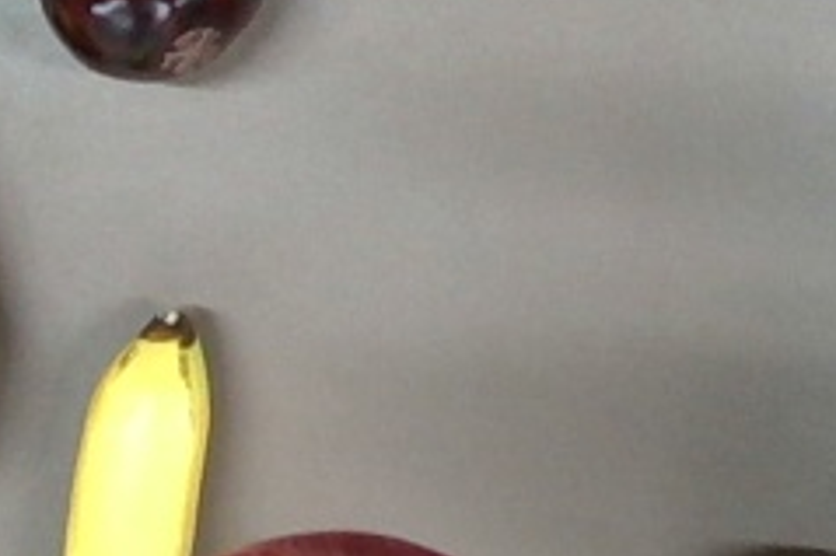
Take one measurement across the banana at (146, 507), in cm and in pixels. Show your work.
Actual size ≈ 3.6 cm
Endpoints: (72, 496), (197, 515)
Size in the image = √((197 - 72)² + (515 - 496)²) = 126 px
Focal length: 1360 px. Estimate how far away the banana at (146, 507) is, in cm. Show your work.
Depth = focal length · actual size / size in the image = 1360 · 3.6 / 126 = 38.9 cm
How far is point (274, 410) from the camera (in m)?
0.416
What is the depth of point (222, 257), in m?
0.408
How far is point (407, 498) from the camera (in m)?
0.422
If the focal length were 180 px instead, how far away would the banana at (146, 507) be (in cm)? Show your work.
Depth = focal length · actual size / size in the image = 180 · 3.6 / 126 = 5.1 cm
